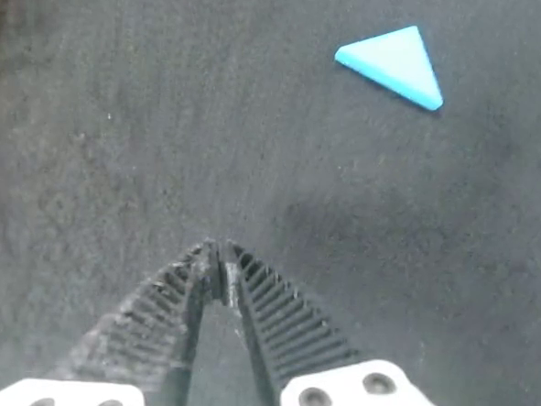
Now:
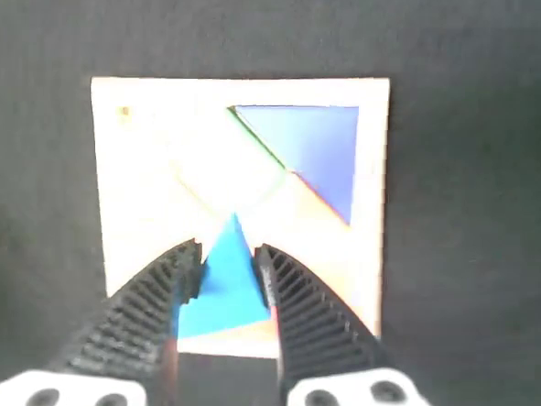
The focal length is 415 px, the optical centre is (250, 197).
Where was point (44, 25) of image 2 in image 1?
out of view
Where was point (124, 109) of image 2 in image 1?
out of view
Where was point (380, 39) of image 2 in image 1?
out of view
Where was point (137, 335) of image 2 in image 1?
on the gripper
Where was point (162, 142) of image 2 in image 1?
out of view
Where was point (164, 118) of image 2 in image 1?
out of view
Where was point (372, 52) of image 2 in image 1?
out of view
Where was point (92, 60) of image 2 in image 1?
out of view
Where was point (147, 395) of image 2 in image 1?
on the gripper
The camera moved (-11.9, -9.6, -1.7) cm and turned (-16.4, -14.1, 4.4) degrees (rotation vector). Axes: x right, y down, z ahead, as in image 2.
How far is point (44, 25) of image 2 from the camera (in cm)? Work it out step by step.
In image 1: out of view, so can't triangulate
Depth: about 18.6 cm
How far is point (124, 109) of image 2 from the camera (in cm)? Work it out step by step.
In image 1: out of view, so can't triangulate
Depth: about 18.5 cm
